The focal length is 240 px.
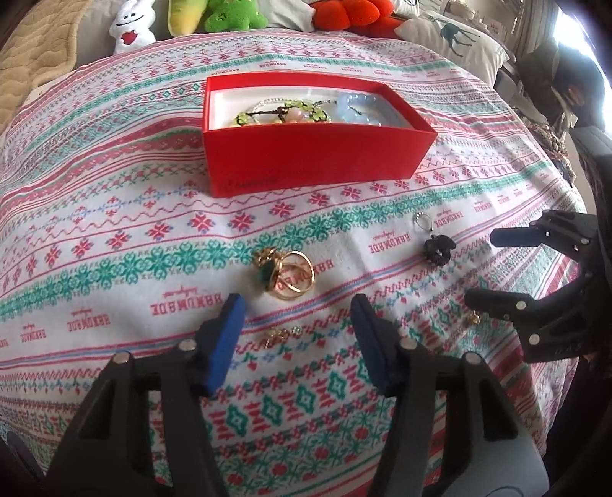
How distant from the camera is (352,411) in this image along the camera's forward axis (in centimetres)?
9.5

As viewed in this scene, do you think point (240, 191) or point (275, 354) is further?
point (240, 191)

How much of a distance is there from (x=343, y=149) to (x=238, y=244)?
9.5cm

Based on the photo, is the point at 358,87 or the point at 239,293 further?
the point at 358,87

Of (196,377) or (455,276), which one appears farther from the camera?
(455,276)

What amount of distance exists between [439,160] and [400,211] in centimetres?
11.8

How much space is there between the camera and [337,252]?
14.7cm

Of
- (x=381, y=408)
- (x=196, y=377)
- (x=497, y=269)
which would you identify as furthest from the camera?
(x=497, y=269)

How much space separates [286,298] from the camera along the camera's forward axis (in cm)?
12.8

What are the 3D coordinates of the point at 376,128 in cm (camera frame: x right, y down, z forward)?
(5.4, -7.6, 13.9)

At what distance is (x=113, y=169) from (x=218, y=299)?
5.62 inches

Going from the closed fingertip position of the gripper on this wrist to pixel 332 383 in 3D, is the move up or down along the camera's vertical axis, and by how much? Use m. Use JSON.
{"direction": "down", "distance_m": 0.038}

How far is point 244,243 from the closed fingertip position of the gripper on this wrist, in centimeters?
4.8

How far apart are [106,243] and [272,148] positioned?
0.120 metres

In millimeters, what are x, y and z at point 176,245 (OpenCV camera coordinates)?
(-69, 3, 125)

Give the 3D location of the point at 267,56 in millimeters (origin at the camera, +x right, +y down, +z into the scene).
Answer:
(-44, -286, 279)

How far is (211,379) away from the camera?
6.5cm

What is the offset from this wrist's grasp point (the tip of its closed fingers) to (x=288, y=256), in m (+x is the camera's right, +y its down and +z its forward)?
(-0.004, -0.026, 0.012)

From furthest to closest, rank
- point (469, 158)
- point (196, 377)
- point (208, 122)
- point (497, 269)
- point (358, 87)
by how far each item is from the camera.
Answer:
point (469, 158), point (358, 87), point (497, 269), point (208, 122), point (196, 377)

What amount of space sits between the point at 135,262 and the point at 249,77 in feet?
0.554

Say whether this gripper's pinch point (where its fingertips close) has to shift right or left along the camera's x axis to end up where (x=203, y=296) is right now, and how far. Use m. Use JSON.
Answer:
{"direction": "left", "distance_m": 0.050}

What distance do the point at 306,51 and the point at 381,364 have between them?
1.458 ft

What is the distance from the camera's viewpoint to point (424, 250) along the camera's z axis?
158 mm

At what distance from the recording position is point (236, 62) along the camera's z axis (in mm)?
272

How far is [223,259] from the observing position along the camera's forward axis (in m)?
0.131

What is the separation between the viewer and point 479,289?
0.404 ft

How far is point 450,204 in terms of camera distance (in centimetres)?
18.6
